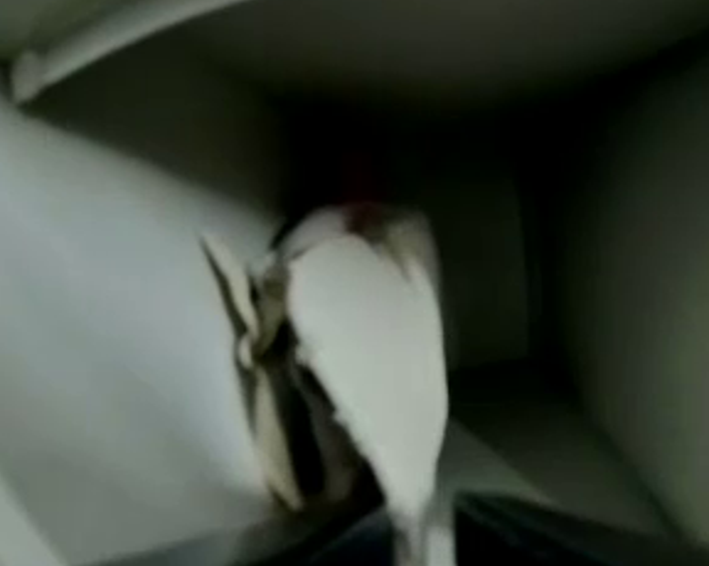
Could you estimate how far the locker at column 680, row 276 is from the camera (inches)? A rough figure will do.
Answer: 6
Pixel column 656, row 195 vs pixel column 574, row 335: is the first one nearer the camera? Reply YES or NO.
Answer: YES.
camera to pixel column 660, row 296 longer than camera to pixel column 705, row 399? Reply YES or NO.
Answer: YES.
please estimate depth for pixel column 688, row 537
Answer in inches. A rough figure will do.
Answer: 5
